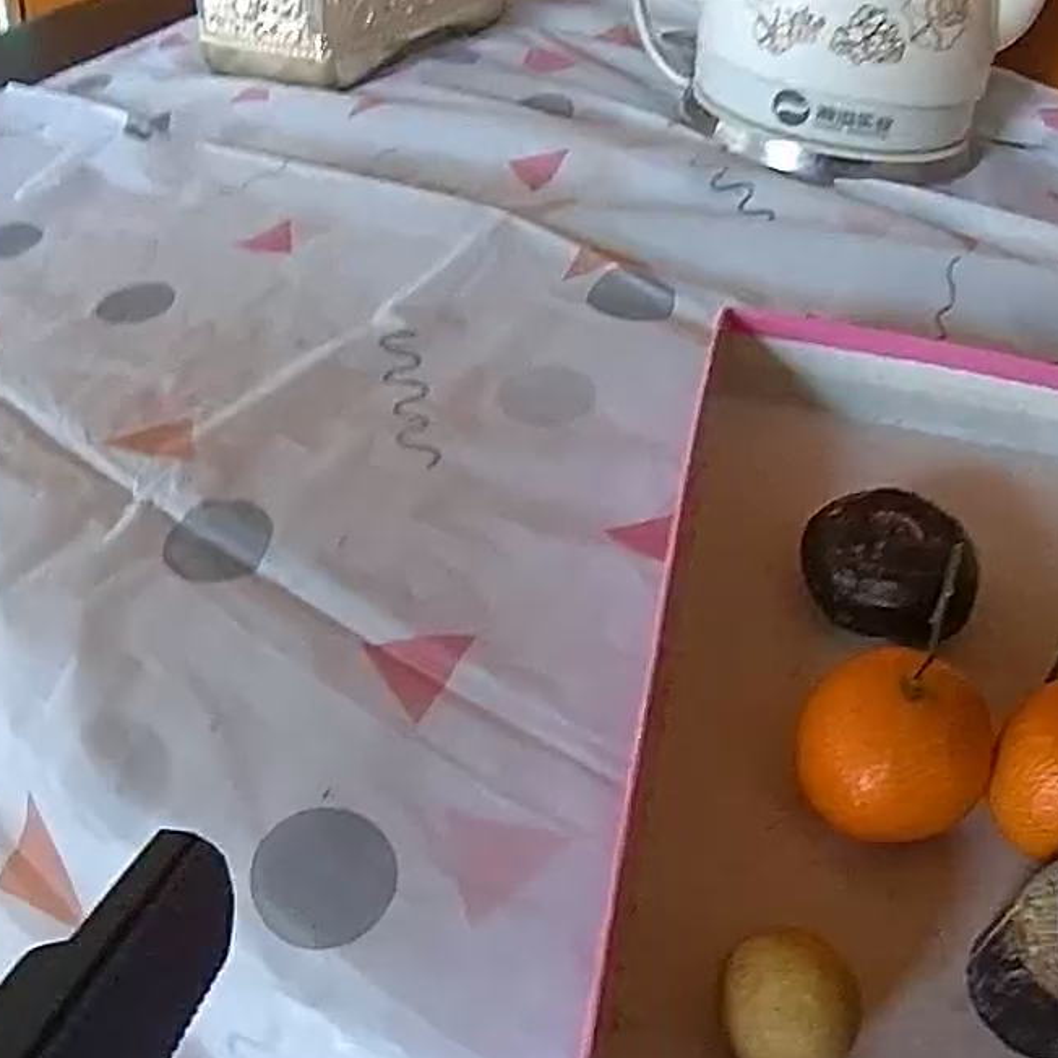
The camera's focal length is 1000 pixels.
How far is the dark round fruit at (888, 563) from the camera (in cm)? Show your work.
Actual span: about 4.5 cm
Edges: (800, 542), (977, 584)
Span in pixels = sqrt((977 - 800)^2 + (584 - 542)^2) = 182 px
Distance from the camera = focal length * actual span / span in pixels = 1000 * 4.5 / 182 = 24.7 cm
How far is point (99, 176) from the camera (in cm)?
40.5
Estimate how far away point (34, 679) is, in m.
0.21
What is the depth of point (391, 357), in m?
0.31
